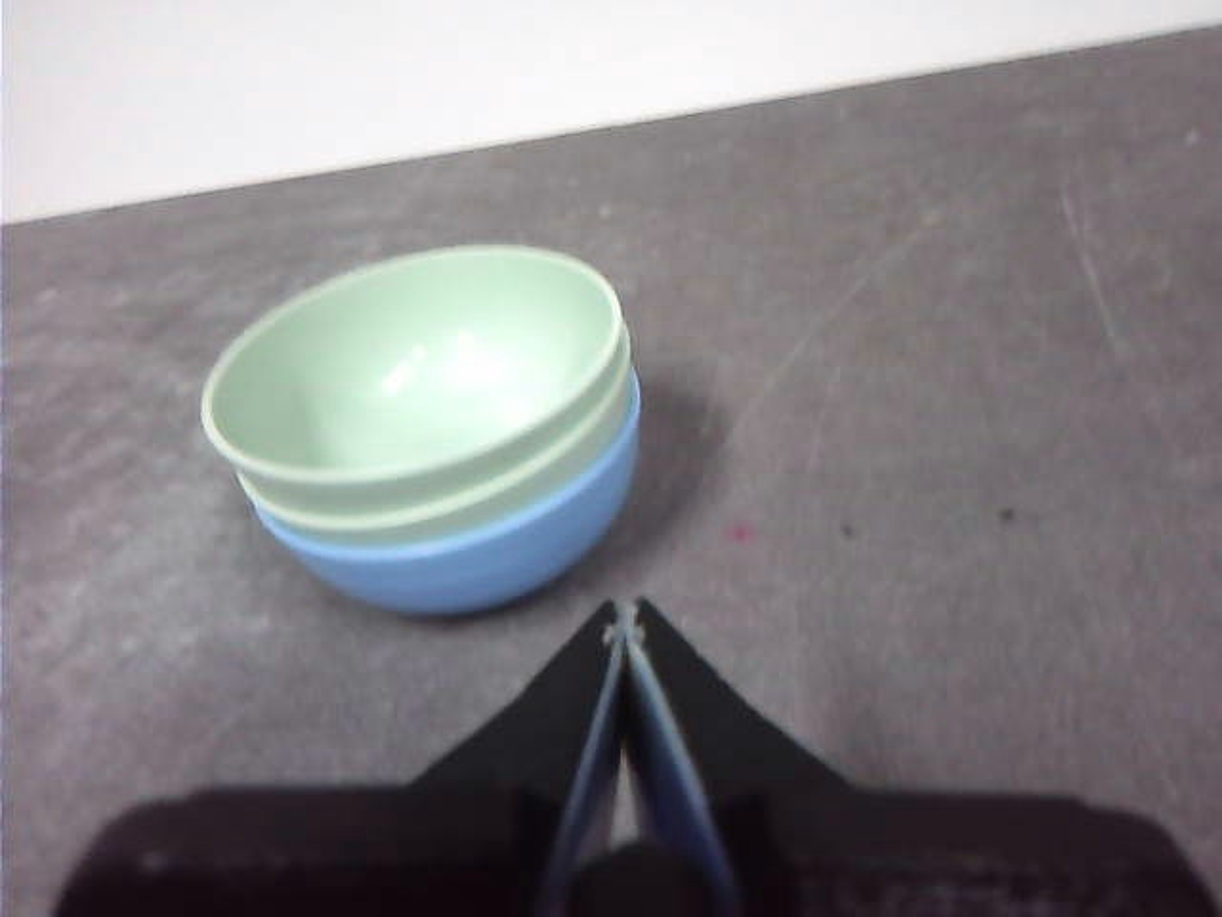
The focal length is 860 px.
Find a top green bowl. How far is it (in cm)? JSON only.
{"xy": [417, 373], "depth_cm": 36.6}
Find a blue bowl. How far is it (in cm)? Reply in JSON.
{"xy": [468, 572], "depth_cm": 25.9}
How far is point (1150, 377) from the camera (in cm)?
33.6
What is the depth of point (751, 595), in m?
0.285
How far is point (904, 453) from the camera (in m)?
0.326
